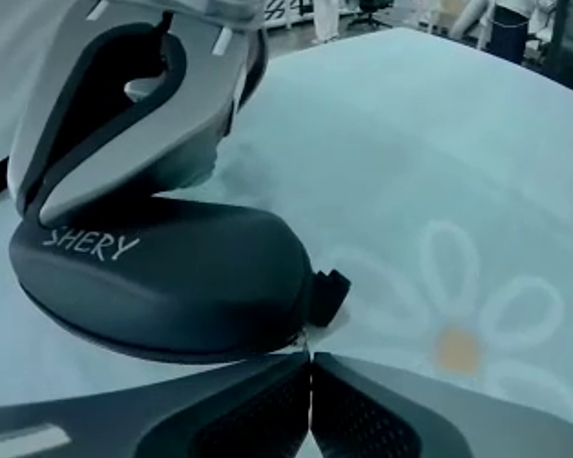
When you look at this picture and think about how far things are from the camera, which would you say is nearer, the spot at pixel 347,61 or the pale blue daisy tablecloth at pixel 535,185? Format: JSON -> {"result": "pale blue daisy tablecloth at pixel 535,185"}
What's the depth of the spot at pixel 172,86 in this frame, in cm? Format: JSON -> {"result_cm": 9.9}
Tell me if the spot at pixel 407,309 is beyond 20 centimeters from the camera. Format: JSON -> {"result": false}
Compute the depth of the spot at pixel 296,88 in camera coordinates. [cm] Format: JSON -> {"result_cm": 29.3}
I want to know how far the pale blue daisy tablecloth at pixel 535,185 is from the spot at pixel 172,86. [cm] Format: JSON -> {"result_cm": 26.5}
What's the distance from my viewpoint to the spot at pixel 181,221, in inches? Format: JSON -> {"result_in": 4.1}
